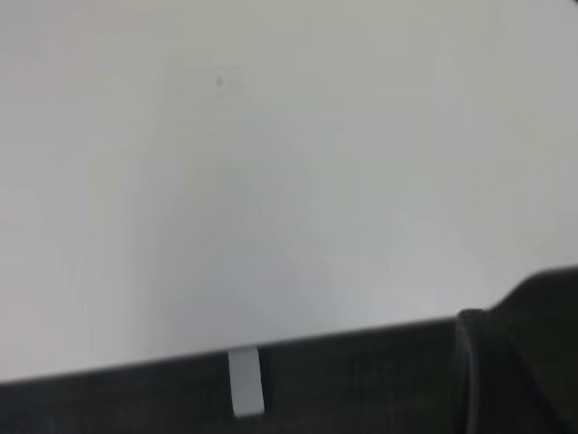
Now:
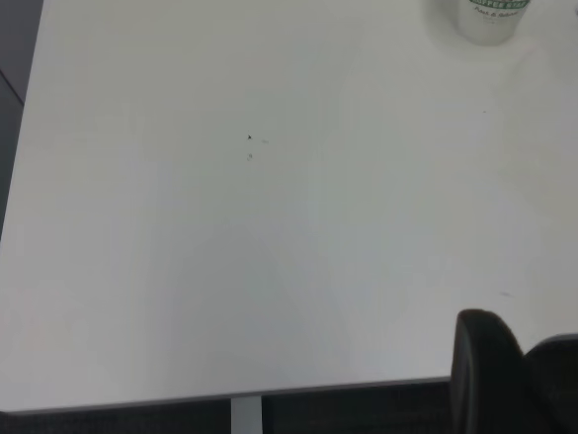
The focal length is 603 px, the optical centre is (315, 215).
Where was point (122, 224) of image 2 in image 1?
[92, 181]
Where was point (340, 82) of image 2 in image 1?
[311, 13]
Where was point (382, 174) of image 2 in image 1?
[360, 112]
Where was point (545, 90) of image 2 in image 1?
[527, 10]
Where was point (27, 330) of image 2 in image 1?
[6, 296]
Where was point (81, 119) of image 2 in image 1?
[38, 69]
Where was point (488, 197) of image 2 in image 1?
[470, 129]
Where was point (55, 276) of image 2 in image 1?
[29, 239]
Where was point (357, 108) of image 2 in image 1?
[330, 41]
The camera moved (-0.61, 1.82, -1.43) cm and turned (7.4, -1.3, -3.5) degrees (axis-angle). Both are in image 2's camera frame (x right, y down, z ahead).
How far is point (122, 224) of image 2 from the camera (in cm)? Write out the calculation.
Match in image 1: (92, 181)
Lens distortion: small
With the camera's turn undone = (92, 181) rotated by (-7.4, 1.3, 3.5) degrees = (108, 246)
Disparity in y = 246 - 224 = 22 px
Pixels from centre = 246 - 215 = 31 px
Depth = (focal length * move down - pixels from centre * move ahead) / disparity = (603 * 1.82 - 31 * (-1.43)) / 22 = (1097.46 - (-44.33)) / 22 = 1141.79 / 22 = 51.9 cm
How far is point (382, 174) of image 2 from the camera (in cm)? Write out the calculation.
Match in image 1: (360, 112)
Lens distortion: small
With the camera's turn undone = (360, 112) rotated by (-7.4, 1.3, 3.5) degrees = (377, 194)
Disparity in y = 194 - 174 = 20 px
Pixels from centre = 194 - 215 = -21 px
Depth = (focal length * move down - pixels from centre * move ahead) / disparity = (603 * 1.82 - (-21) * (-1.43)) / 20 = (1097.46 - 30.03) / 20 = 1067.43 / 20 = 53.4 cm
